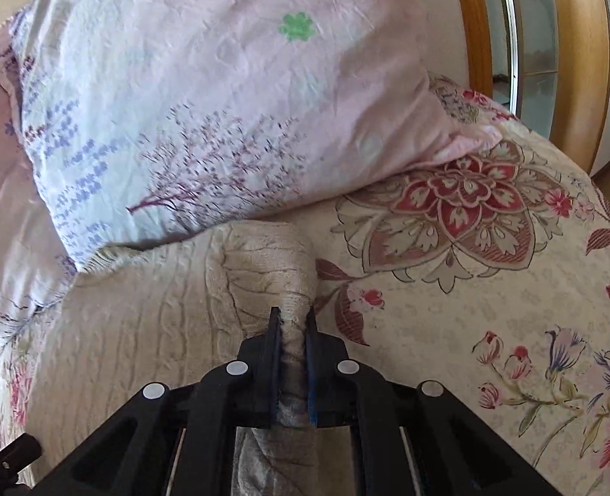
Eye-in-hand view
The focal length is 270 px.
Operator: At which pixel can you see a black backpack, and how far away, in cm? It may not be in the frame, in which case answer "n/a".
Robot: n/a
